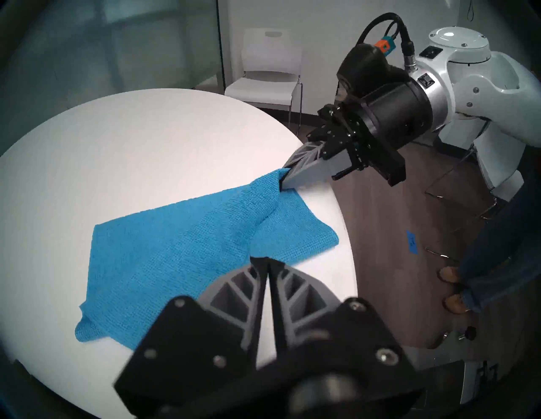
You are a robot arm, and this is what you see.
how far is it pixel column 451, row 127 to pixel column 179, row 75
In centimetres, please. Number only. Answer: 221.3
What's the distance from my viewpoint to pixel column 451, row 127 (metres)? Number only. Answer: 1.548
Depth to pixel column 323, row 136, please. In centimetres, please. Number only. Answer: 22.2
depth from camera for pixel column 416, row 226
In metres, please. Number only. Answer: 1.146
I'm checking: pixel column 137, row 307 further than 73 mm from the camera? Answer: Yes
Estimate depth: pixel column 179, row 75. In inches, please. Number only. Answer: 46.2
